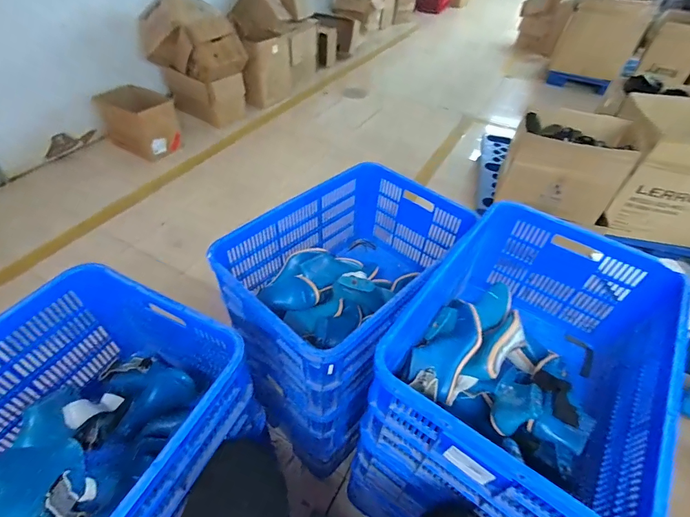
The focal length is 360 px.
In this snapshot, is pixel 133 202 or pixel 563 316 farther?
pixel 133 202

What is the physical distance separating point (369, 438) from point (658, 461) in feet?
1.659

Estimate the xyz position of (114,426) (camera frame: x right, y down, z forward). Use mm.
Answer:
(-503, 369, 770)

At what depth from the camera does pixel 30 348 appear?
690mm

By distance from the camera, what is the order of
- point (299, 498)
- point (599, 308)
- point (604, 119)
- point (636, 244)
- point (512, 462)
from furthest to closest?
point (636, 244), point (604, 119), point (299, 498), point (599, 308), point (512, 462)

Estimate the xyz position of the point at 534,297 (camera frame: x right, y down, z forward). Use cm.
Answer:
(53.1, 11.2, 102.4)

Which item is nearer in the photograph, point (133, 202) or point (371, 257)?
point (371, 257)

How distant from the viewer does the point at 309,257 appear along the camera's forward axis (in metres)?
1.023

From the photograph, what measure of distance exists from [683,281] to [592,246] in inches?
7.21

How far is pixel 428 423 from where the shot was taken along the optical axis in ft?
1.968

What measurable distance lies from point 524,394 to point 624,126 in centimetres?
162.3

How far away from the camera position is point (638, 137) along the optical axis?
5.744ft

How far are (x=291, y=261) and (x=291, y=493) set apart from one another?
91.1 centimetres

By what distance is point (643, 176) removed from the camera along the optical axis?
1908 mm

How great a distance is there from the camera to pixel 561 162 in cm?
170.9

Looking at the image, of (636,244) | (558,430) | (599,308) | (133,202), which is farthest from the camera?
(133,202)

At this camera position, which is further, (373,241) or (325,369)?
(373,241)

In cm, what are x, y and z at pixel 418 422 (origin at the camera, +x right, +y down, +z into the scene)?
(12.6, 28.0, 60.9)

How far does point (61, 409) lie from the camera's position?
0.717 meters

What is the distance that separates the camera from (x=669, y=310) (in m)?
0.765

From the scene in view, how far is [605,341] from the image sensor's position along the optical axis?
3.075 ft

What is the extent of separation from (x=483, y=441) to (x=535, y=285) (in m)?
0.611

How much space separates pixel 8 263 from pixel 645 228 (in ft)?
12.128
